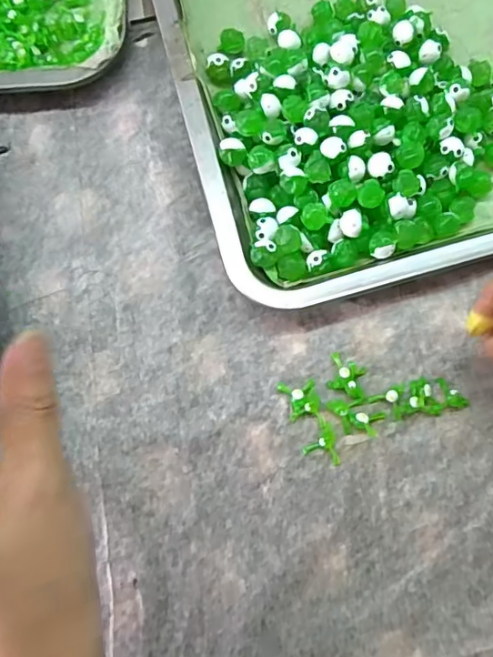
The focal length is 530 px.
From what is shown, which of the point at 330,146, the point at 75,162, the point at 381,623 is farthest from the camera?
the point at 75,162

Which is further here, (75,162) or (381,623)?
(75,162)

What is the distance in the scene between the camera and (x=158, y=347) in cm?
30.6

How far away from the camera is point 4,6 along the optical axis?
0.351 m

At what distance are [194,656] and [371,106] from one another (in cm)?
30.6

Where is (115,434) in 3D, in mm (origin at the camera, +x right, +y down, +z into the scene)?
(-68, 55, 300)

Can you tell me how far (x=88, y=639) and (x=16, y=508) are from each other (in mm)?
63

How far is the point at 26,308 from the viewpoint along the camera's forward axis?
32.2 centimetres

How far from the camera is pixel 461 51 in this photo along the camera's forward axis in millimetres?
330

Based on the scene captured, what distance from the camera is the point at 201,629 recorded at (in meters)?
0.275

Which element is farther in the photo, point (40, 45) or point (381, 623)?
point (40, 45)

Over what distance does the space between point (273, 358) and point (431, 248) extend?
10.9 centimetres

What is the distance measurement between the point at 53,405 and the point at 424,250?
0.206 meters

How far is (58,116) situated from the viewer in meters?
0.345

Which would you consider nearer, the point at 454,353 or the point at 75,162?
the point at 454,353

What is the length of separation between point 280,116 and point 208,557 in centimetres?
24.5

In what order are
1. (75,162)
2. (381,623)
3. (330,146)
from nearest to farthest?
(381,623) → (330,146) → (75,162)

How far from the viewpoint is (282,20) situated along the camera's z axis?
0.332 metres

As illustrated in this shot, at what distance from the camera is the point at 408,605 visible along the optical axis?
0.266 meters

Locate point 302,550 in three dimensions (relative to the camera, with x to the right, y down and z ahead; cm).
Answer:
(2.9, 11.1, 27.7)

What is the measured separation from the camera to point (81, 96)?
347 millimetres

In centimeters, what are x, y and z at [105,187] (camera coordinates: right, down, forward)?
(-8.4, -8.6, 33.1)

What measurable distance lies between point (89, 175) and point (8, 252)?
0.214 feet
